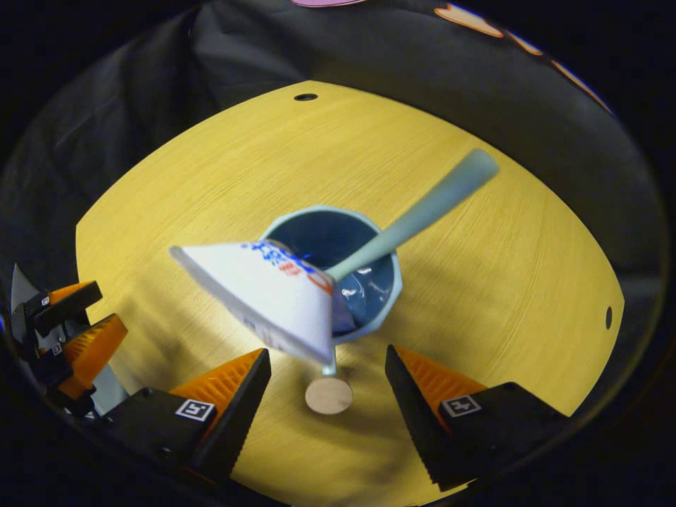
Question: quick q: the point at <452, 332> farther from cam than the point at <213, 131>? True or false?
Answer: False

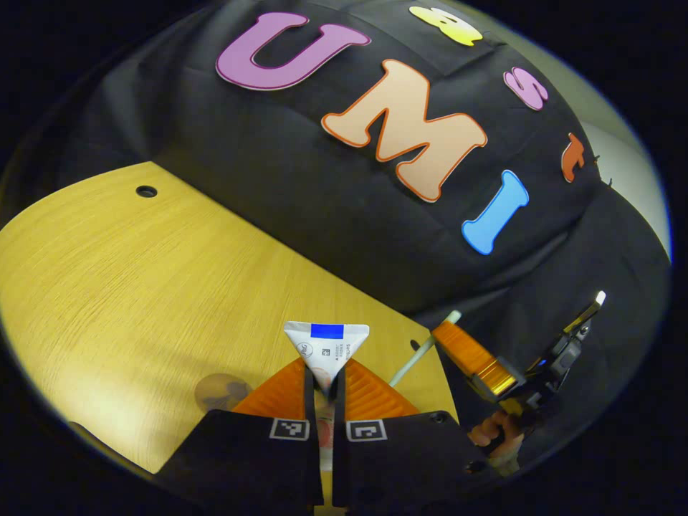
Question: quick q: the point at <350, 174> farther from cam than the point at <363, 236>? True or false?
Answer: False

